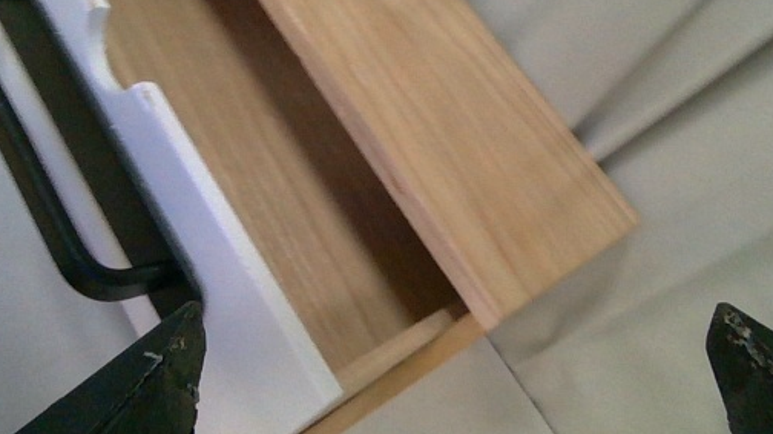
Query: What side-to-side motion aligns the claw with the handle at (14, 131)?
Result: Left by 5.9 in.
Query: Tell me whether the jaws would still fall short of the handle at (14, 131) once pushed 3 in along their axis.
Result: Yes.
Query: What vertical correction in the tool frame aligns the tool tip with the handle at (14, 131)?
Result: Down by 1.0 in.
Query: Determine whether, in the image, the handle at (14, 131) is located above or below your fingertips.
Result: Above.
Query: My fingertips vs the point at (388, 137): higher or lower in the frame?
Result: Lower.
